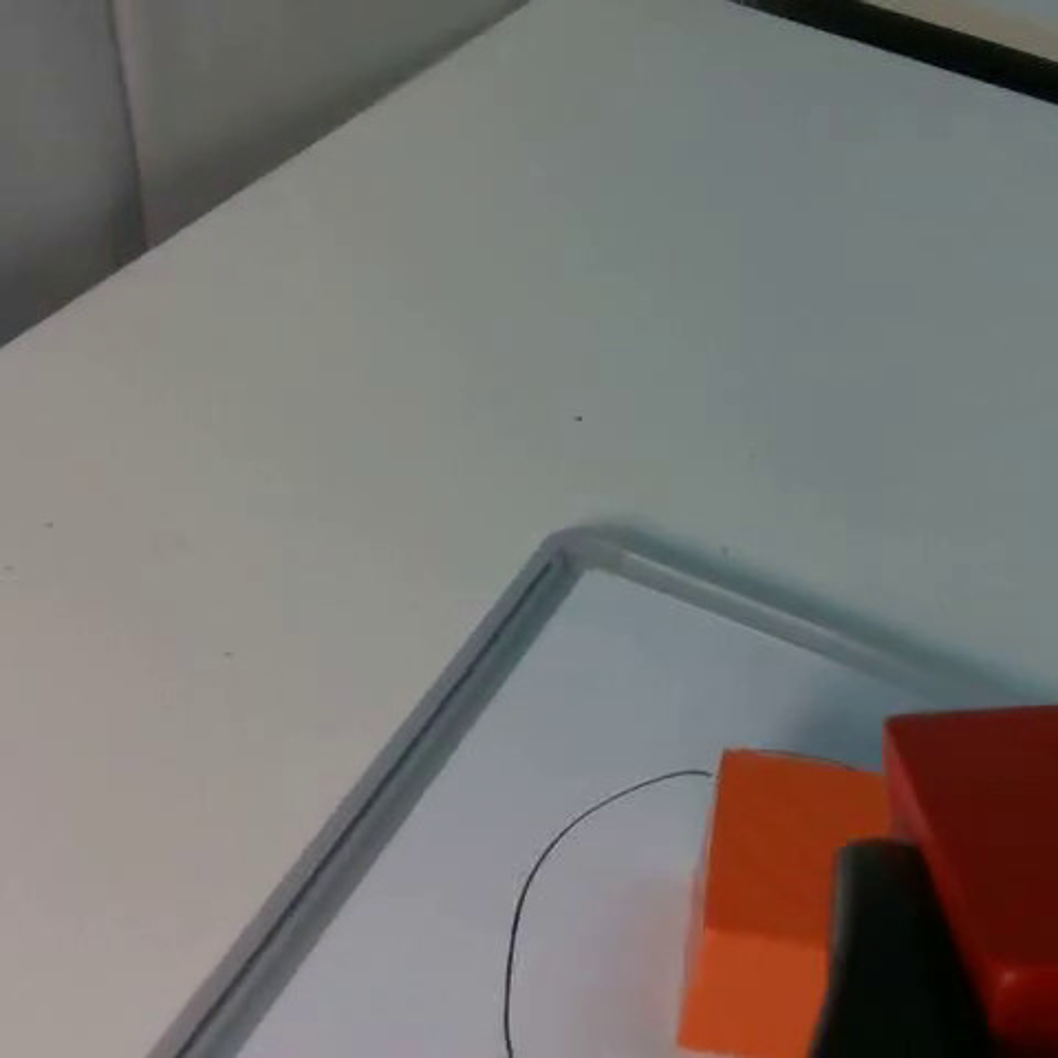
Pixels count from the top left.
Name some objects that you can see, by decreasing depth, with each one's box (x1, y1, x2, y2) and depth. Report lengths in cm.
- whiteboard: [238, 571, 930, 1058], 40.7 cm
- orange cube: [679, 749, 888, 1058], 29.6 cm

